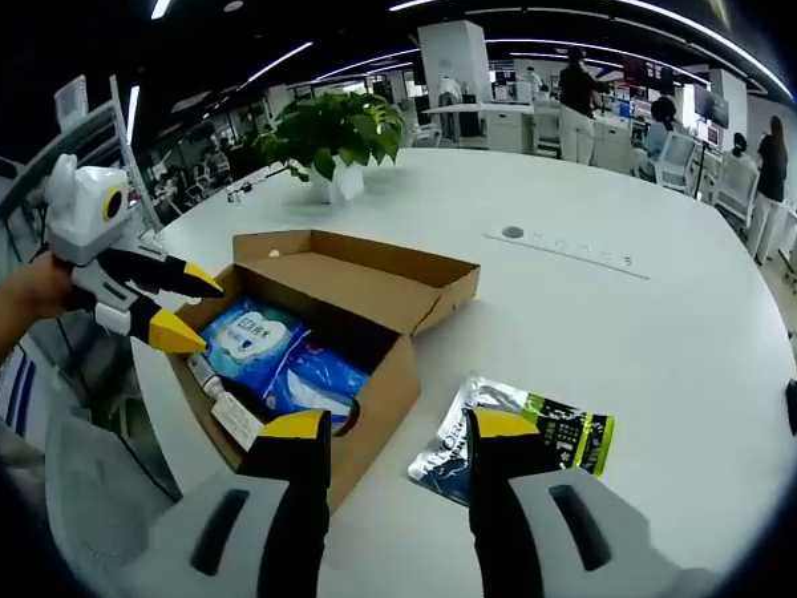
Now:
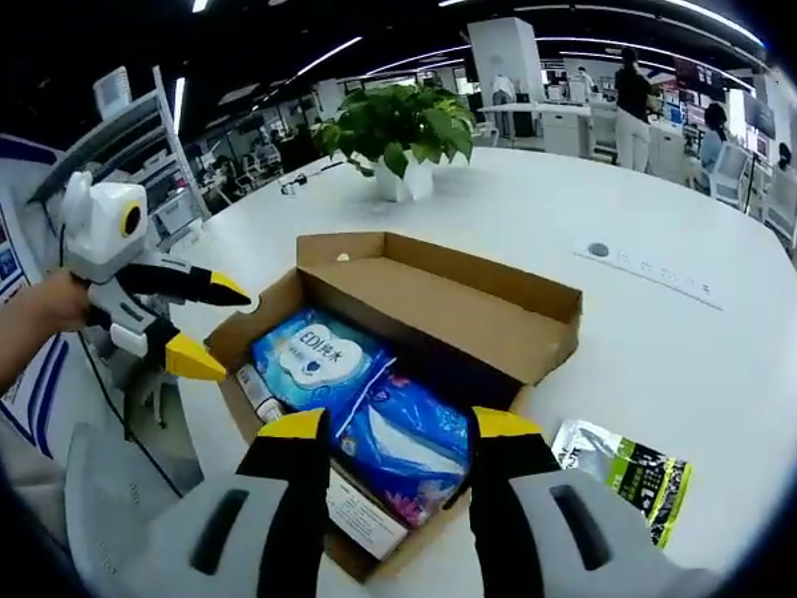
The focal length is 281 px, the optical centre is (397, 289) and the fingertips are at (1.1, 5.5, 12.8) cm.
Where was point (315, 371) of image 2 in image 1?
[248, 347]
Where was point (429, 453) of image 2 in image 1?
[334, 403]
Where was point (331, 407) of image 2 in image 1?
[259, 374]
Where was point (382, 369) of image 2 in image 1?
[299, 339]
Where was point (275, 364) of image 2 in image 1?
[217, 348]
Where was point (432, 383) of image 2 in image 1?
[342, 349]
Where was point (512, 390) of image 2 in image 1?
[392, 341]
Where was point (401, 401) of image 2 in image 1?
[315, 365]
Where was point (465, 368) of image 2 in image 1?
[360, 329]
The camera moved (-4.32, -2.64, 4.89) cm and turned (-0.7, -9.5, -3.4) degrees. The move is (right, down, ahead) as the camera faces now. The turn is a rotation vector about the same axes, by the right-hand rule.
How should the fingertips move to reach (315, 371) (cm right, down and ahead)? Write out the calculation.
In image 1: (248, 347)
Lens distortion: significant, but it mostly cancels in the depth
With the camera's turn undone = (248, 347) rotated by (0.7, 9.5, 3.4) degrees = (301, 333)
Disparity in y = 333 − 371 = -38 px
Pixels from centre = 333 − 289 = 44 px
Depth = (focal length × move down − pixels from centre × move ahead) ÷ disparity = (281 × (-2.64) − 44 × 4.89) ÷ (-38) = (-741.84 − 215.16) ÷ (-38) = -957 ÷ (-38) = 25.2 cm
Right of the camera ≈ -7.8 cm
Down from the camera ≈ 7.9 cm
Offset = (right, down, depth) − fingertips = (-7.8, 7.9, 25.2) − (1.1, 5.5, 12.8) = (-8.9, 2.4, 12.4) cm
Is that point where the fingertips would close? no
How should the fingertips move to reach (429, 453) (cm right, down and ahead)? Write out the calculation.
In image 1: (334, 403)
Lens distortion: too large to triangulate
Depth by eye ≈ 17.1 cm
Right of the camera ≈ 2.3 cm
Down from the camera ≈ 11.5 cm
Offset = (right, down, depth) − fingertips = (2.3, 11.5, 17.1) − (1.1, 5.5, 12.8) = (1.2, 6.0, 4.3) cm
Is that point where the fingertips would close? no
